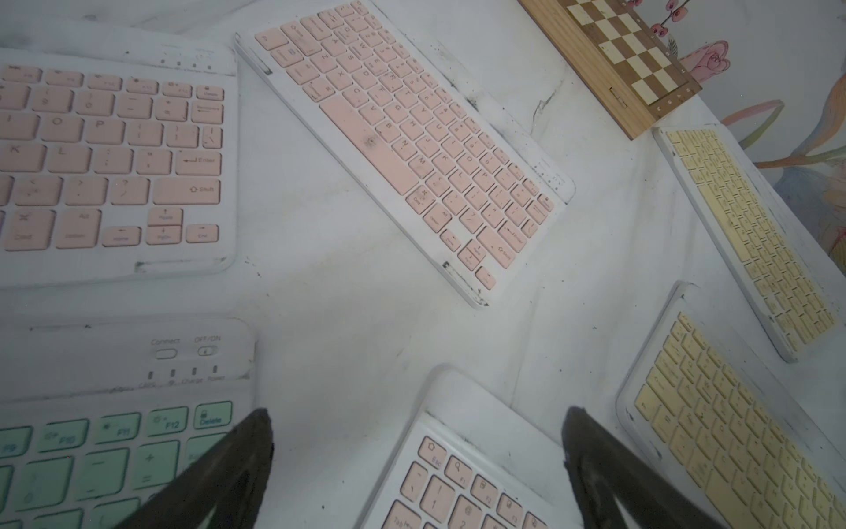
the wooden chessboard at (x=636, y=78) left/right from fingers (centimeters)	22.0 right
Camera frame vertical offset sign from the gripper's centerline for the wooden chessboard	up
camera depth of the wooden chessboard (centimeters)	30.0
